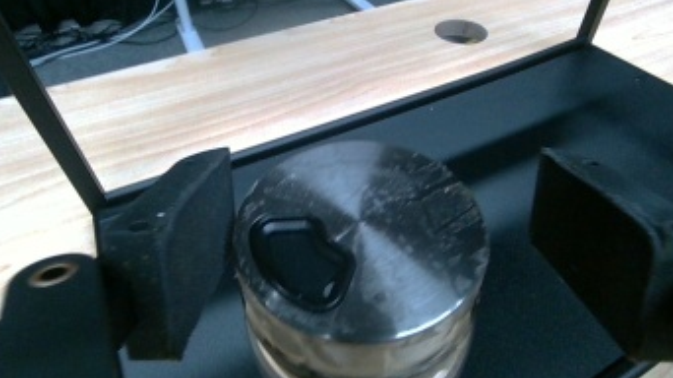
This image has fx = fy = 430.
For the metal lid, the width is 4.3 cm.
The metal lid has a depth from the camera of 7.4 cm.
